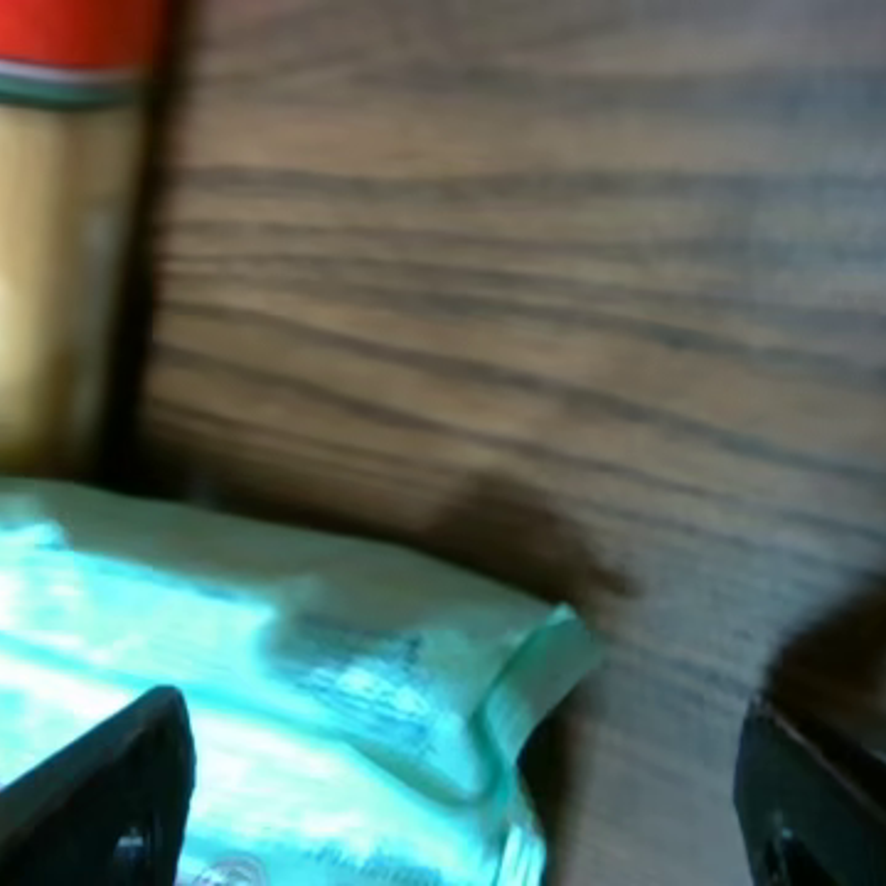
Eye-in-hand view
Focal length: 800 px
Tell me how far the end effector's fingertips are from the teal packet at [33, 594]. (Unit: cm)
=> approx 7.6 centimeters
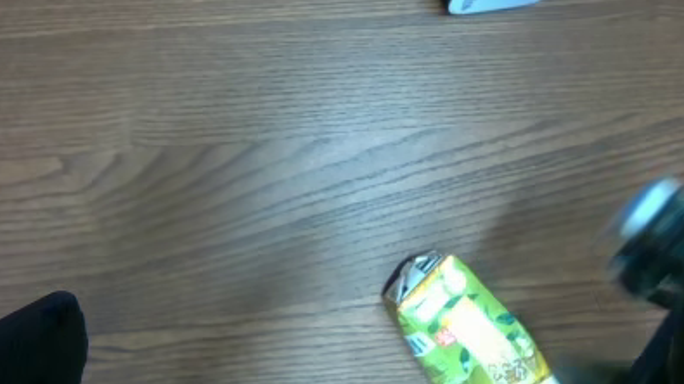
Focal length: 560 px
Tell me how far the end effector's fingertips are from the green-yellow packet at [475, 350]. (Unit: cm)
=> approx 29.4 centimeters
